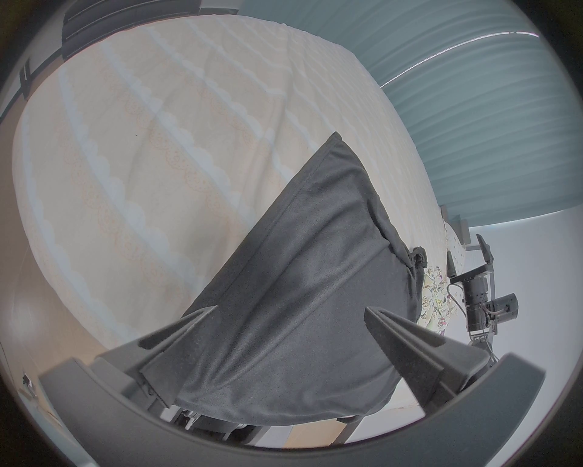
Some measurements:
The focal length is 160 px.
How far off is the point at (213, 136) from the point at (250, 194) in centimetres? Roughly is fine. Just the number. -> 7
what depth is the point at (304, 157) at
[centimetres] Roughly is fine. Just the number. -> 19
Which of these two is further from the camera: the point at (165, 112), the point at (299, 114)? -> point at (299, 114)
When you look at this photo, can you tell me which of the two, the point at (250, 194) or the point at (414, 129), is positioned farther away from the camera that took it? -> point at (414, 129)
